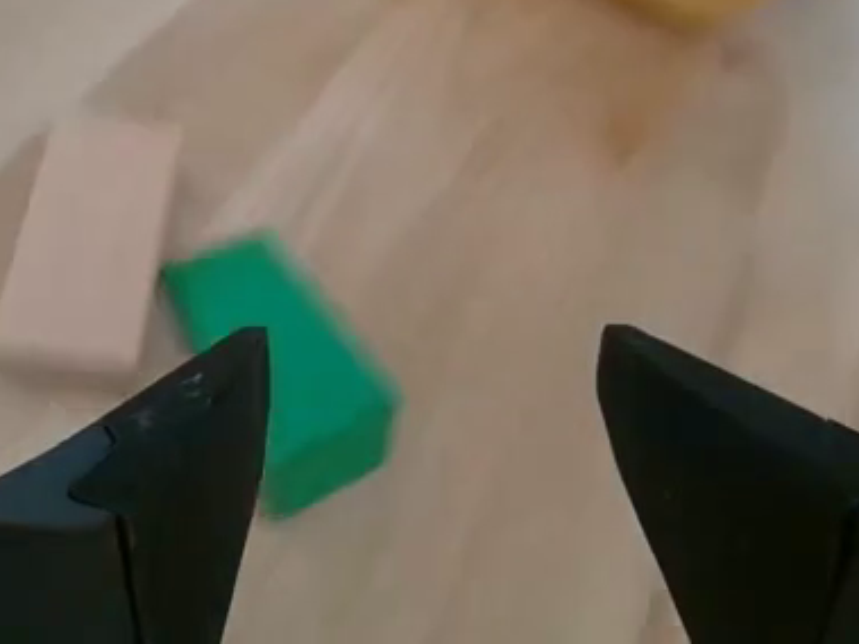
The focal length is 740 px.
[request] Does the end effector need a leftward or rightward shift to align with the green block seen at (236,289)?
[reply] left
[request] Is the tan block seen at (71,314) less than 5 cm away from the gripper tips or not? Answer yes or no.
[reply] no
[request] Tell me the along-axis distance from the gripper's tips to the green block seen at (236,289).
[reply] about 6 cm
